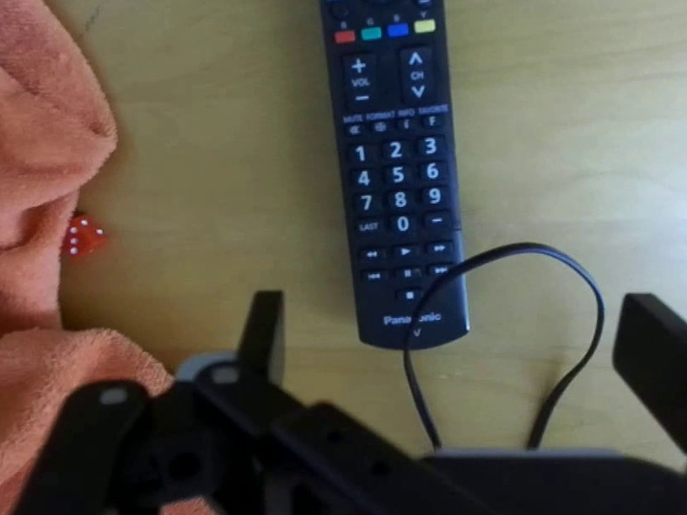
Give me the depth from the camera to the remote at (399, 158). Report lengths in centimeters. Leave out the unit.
25.8
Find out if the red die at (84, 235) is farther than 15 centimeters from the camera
Yes
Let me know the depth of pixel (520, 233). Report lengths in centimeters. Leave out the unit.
29.1
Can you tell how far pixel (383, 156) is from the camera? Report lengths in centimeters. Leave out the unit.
25.7
